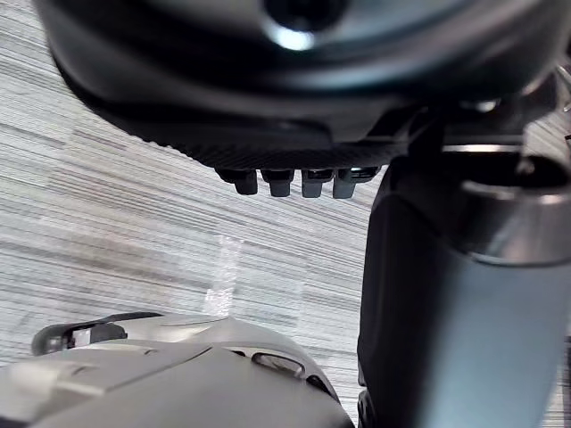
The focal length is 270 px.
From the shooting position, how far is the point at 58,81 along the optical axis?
1.623 ft

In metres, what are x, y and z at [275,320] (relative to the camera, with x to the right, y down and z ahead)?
(-0.046, 0.199, 0.569)

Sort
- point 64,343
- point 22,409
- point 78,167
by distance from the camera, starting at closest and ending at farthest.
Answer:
point 22,409
point 64,343
point 78,167

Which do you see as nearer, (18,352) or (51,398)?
(51,398)

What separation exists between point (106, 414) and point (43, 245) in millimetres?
507

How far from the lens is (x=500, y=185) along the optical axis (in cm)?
3.8

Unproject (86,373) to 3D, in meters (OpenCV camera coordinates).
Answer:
(-0.092, 0.063, 0.115)

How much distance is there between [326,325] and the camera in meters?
0.615

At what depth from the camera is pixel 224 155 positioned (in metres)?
0.063

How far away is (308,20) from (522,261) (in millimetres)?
44

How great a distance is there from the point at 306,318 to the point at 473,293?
592 millimetres

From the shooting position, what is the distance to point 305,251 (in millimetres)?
633

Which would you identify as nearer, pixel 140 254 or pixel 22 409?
pixel 22 409

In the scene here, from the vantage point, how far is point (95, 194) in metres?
0.483

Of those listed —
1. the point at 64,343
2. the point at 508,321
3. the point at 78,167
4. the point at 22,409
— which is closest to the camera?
the point at 508,321

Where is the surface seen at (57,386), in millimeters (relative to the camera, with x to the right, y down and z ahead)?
(-93, 62, 102)

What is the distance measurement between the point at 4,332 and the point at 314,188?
1.829 feet

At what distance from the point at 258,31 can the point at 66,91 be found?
0.672m

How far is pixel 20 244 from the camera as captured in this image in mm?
430

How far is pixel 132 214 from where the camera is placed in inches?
19.71

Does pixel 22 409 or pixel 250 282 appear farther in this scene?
pixel 250 282

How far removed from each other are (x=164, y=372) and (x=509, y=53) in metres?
0.159

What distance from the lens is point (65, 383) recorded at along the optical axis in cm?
10.4
